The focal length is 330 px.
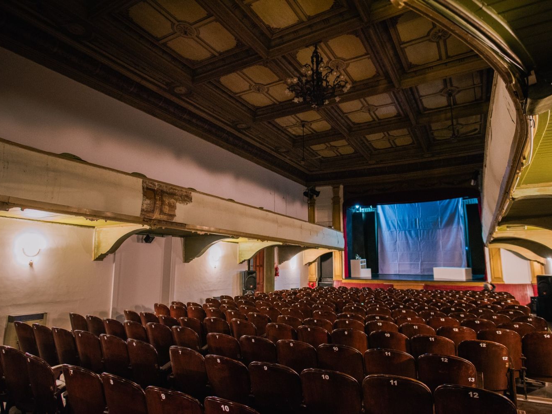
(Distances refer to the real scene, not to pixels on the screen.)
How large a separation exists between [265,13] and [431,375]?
18.6ft

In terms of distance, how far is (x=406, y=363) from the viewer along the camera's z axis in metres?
2.68

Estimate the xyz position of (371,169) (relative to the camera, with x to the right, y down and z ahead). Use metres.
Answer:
(3.98, -1.55, 13.99)

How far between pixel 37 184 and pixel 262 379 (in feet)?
11.6

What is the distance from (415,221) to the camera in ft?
50.9

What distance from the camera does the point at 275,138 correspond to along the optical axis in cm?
1107

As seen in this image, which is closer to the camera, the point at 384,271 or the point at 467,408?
the point at 467,408

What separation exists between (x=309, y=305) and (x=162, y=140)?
17.7ft

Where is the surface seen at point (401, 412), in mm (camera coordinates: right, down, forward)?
(746, 1222, 1989)

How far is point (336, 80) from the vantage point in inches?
295

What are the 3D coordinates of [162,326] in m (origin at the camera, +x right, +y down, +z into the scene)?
(-1.31, 1.37, 3.84)

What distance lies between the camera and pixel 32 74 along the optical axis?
5943 mm

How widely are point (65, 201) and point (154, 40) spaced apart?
370 centimetres

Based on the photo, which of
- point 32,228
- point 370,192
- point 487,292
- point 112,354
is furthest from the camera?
point 370,192

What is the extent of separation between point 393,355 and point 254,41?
5582 millimetres

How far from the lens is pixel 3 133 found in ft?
17.8

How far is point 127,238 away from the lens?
687cm

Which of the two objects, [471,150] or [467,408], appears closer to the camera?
[467,408]

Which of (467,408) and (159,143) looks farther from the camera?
(159,143)

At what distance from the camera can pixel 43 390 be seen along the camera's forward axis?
8.05 feet

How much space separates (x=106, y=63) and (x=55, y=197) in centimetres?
363

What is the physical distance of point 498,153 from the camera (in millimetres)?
3635

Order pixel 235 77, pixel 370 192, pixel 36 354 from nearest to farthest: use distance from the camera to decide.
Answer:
pixel 36 354 → pixel 235 77 → pixel 370 192
